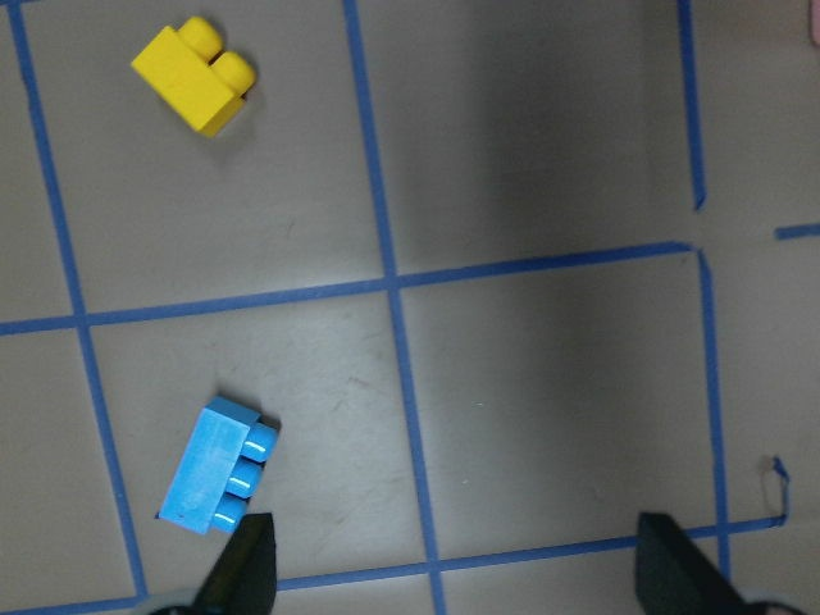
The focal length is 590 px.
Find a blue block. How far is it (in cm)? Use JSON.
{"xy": [228, 447], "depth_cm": 43.9}
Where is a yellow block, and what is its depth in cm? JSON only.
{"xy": [203, 89], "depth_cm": 40.2}
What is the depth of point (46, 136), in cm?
43.4
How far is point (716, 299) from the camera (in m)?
0.46
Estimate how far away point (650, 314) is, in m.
0.46
